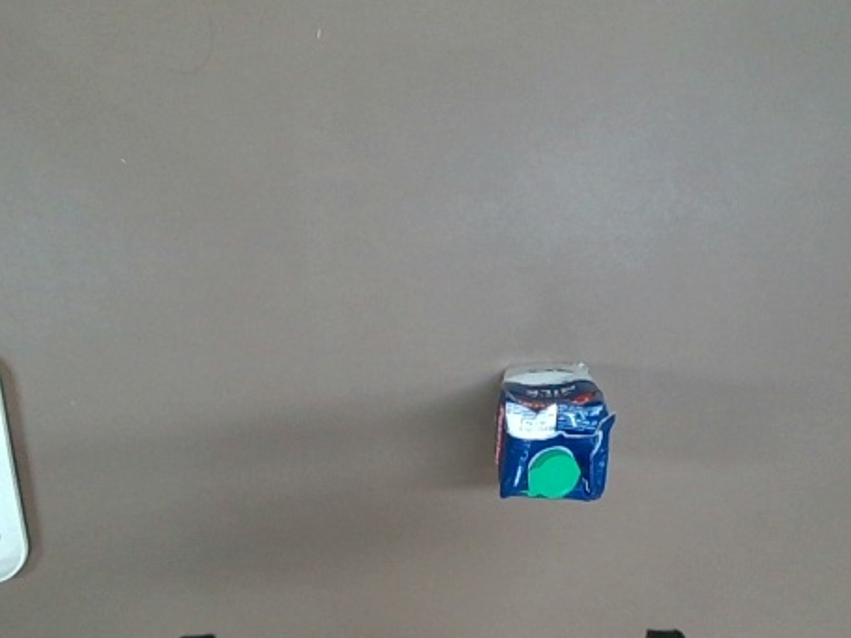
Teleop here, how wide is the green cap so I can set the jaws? 1.3 inches
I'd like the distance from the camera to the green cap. 18.1 inches
